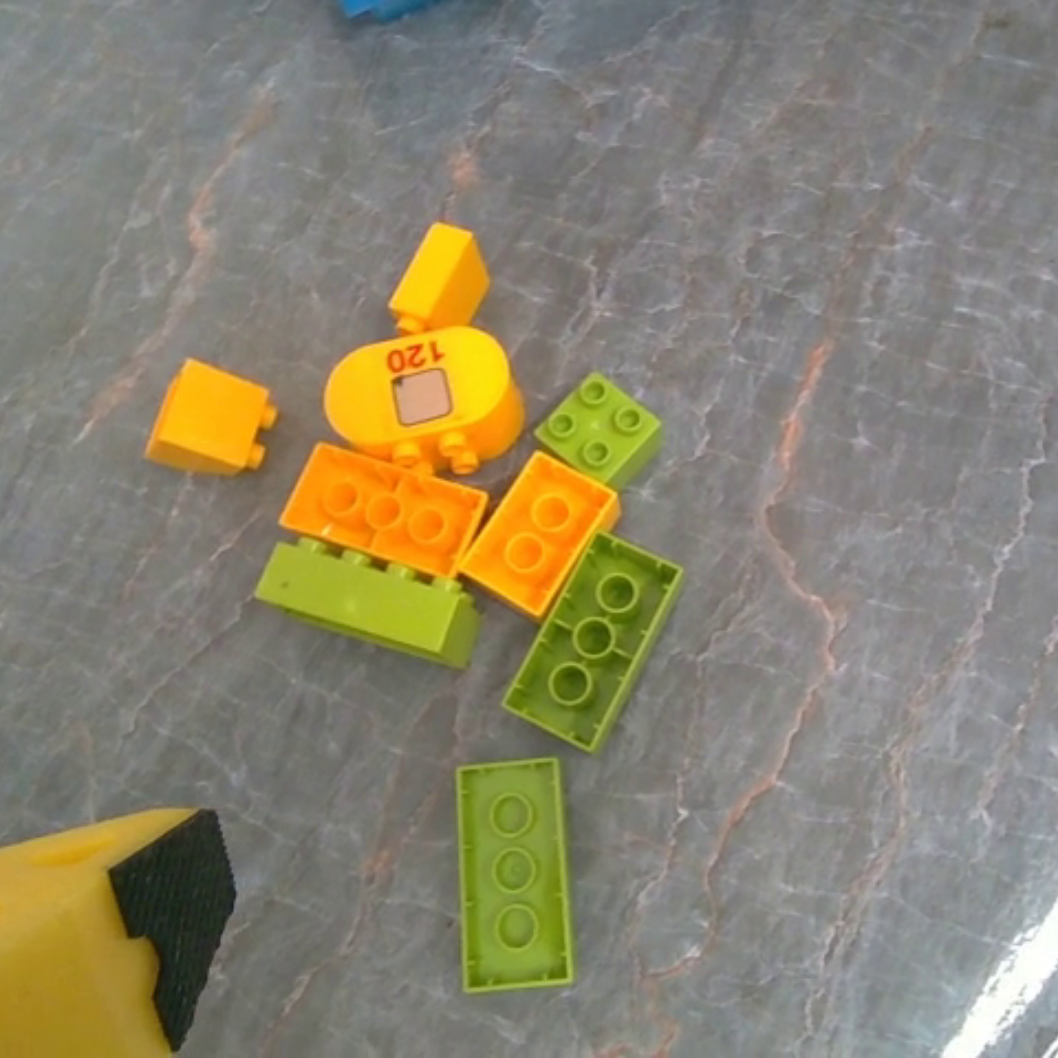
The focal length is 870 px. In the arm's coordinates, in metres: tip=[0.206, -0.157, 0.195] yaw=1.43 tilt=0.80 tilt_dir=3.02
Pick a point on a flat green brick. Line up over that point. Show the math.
Flat green brick: pixel (512, 871)
Going straight down, the gripper lands at: (671, 847)
Offset right in the picture ≈ -0.048 m
Offset up in the picture ≈ -0.006 m
Picture right, in the arm's axes = (cos(yaw), sin(yaw)) = (cos(1.43), sin(1.43)) = (0.140, 0.990)
Picture up, in the arm's axes = (-sin(yaw), cos(yaw)) = (-0.990, 0.140)
Move = offset right · picture right + offset up · picture up = -0.048 · (0.140, 0.990) + (-0.006) · (-0.990, 0.140) = (-0.001, -0.048) m
Goal = tip + move = (0.206, -0.157) + (-0.001, -0.048) = (0.205, -0.205) m
Distance to move = √((-0.001)² + (-0.048)²) = 0.048 m
Lined up before the move (within 0.02 m)? 0.048 ≥ 0.02, so no
